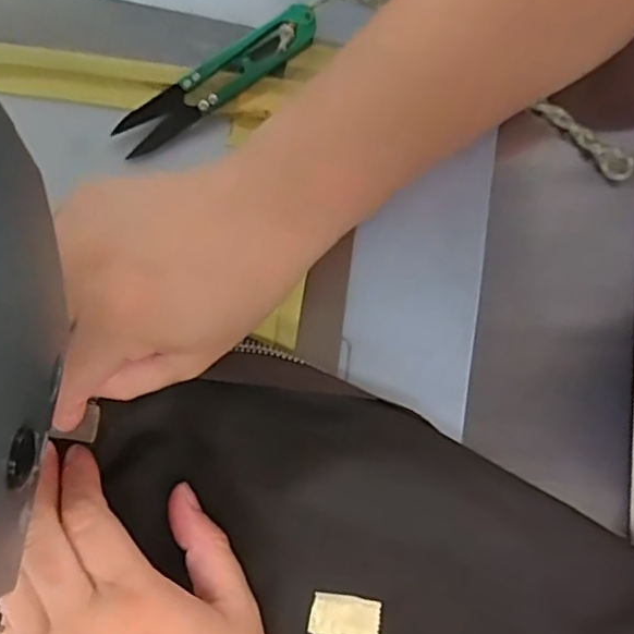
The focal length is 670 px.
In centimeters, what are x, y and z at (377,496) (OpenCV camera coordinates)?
(2.2, 6.8, 25.1)

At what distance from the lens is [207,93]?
32.4cm

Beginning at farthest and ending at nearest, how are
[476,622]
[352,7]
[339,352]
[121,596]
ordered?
[352,7] → [339,352] → [476,622] → [121,596]

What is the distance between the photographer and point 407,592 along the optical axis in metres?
0.25

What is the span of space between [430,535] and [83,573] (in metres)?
0.13

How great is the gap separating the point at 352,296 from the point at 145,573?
0.476 feet

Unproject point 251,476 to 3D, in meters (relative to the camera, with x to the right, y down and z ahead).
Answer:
(-0.025, 0.061, 0.249)

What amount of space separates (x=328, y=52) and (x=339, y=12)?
0.066 feet

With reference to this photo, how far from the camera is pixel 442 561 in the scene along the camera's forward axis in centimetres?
24.7

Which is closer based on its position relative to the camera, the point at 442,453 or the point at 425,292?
the point at 442,453

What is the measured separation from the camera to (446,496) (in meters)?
0.25

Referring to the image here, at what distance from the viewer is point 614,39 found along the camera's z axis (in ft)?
1.02

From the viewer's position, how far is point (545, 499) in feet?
0.83

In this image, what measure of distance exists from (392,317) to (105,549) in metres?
0.15

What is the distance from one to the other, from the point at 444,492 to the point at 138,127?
0.21m

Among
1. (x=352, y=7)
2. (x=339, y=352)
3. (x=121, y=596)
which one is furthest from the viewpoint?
(x=352, y=7)

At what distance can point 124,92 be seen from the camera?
0.32 m

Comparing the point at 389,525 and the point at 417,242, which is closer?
the point at 389,525

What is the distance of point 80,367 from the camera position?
0.22 m

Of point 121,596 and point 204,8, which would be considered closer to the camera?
point 121,596

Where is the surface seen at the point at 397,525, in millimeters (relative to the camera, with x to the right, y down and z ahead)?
(29, 78, 248)

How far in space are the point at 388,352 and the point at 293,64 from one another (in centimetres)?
14.3

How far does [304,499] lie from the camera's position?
248 millimetres
